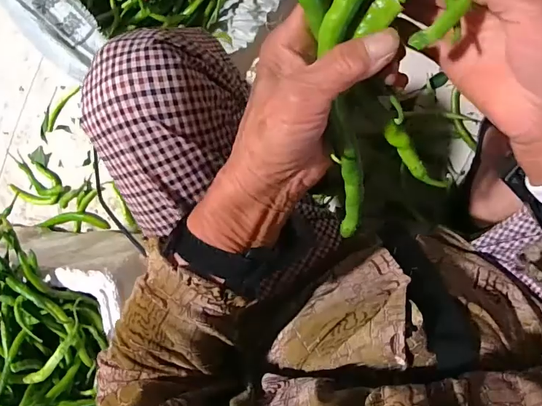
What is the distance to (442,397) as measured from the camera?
0.854 feet

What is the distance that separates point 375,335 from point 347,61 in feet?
0.69

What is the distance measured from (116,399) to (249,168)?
19.7cm

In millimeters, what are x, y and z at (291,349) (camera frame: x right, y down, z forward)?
(16, 125, 366)

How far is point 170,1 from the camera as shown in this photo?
24.95 inches

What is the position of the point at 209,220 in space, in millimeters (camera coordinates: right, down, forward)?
(-39, 11, 284)

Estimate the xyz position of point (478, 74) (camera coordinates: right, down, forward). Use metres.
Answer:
(0.121, -0.073, 0.234)

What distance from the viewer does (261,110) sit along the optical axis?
0.25 metres

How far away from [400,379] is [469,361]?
0.06 m

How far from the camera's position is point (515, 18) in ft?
0.60

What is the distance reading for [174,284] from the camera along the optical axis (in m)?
0.30

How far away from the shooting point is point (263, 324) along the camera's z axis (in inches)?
16.37

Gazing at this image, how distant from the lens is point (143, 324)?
0.31 meters

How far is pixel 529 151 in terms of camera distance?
225 mm

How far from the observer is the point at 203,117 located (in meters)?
0.31

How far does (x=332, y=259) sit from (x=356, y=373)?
0.434 ft
